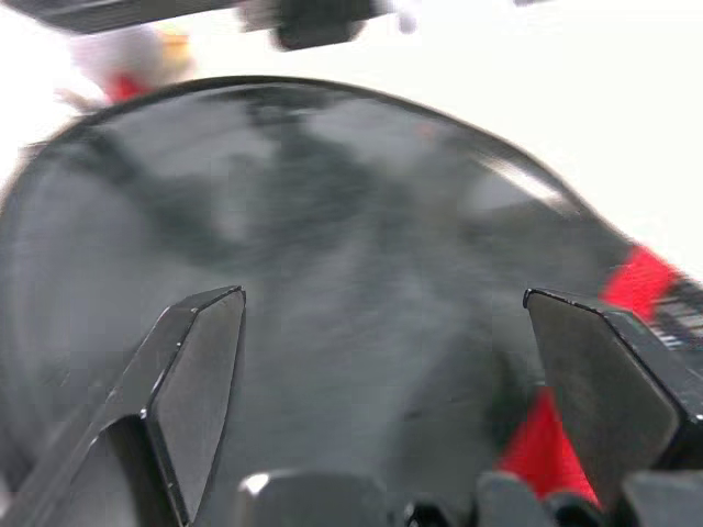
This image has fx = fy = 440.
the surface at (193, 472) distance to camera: 69 mm
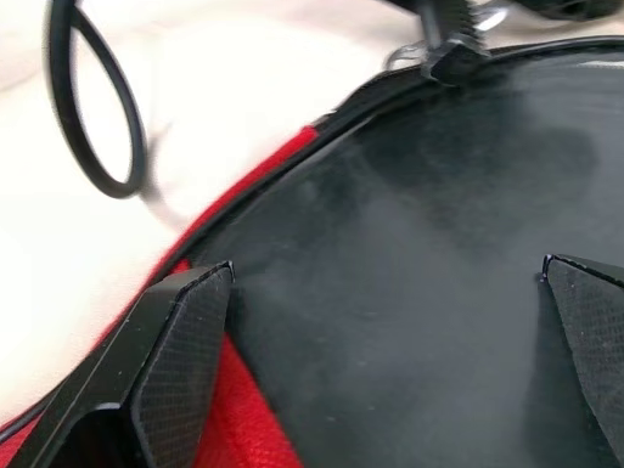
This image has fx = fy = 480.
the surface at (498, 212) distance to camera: 115 mm
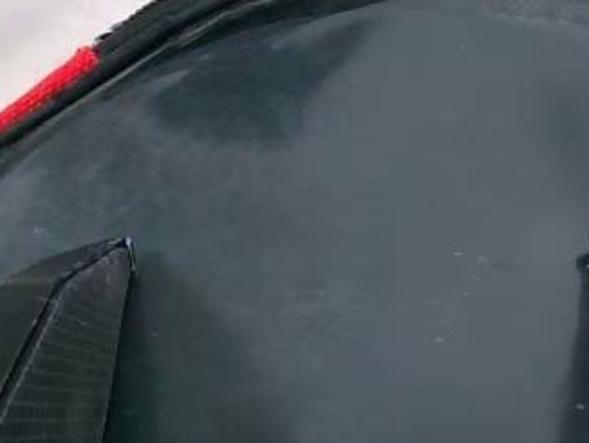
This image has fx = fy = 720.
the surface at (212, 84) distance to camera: 118 mm
